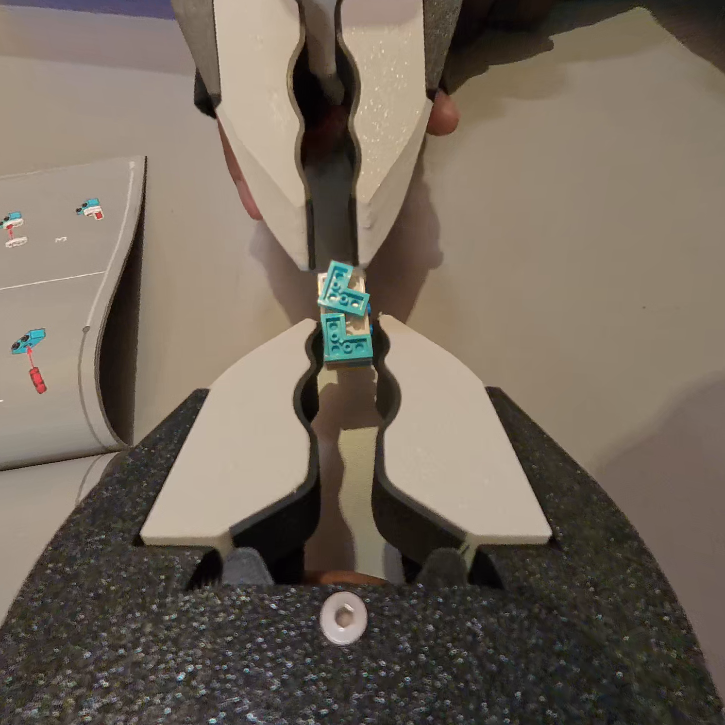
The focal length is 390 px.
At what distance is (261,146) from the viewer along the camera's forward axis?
11.8 centimetres

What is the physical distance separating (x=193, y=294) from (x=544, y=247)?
0.598 feet

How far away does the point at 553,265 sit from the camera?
0.655ft

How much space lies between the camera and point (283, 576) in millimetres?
153

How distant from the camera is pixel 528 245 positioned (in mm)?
204

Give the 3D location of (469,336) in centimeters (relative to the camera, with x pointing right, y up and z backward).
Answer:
(5.0, 1.3, -18.7)

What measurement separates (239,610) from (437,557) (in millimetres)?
29

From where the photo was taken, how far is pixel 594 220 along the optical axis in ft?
0.684

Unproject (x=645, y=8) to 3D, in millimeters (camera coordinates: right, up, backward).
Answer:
(192, 241, -266)

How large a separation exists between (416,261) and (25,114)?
275 millimetres

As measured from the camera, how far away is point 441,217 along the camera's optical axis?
0.211 m

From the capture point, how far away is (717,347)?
0.603 ft

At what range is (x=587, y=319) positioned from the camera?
18.9 centimetres

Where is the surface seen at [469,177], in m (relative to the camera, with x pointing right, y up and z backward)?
(0.060, 0.105, -0.220)

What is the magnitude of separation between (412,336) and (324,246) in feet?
0.365

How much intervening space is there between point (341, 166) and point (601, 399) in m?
0.181

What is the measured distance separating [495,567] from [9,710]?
0.064 m

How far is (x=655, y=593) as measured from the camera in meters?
0.059
